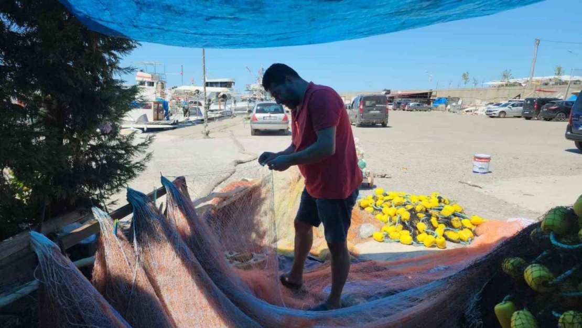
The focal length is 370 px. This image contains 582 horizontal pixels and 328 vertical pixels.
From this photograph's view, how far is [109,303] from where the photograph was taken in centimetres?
194

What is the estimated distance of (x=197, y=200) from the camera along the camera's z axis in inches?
128

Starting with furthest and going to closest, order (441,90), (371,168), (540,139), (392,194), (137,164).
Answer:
1. (441,90)
2. (540,139)
3. (371,168)
4. (392,194)
5. (137,164)

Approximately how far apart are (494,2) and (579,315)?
1.92 m

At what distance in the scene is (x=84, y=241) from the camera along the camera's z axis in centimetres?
268

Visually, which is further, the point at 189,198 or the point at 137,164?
the point at 137,164

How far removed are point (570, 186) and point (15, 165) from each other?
8745 millimetres

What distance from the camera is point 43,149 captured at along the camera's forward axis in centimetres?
236

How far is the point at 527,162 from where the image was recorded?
10.0 m

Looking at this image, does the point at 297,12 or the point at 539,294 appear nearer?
the point at 539,294

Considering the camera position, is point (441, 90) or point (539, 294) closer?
point (539, 294)

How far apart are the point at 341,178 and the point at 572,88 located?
48271 mm

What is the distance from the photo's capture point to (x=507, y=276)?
82.1 inches

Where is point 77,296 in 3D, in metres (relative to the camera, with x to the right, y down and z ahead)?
(-0.88, 0.55, 1.54)

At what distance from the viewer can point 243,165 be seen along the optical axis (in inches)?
374

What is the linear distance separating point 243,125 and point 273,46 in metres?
20.9

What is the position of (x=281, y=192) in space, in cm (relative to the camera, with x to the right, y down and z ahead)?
(-12, 36, 471)

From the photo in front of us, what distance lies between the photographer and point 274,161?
248 centimetres

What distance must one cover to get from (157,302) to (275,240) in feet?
4.22

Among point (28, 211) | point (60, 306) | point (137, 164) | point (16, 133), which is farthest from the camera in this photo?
point (137, 164)

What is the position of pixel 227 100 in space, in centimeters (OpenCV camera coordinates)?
(-631, -628, 3688)

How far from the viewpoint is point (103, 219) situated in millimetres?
1924

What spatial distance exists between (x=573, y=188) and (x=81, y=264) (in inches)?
323
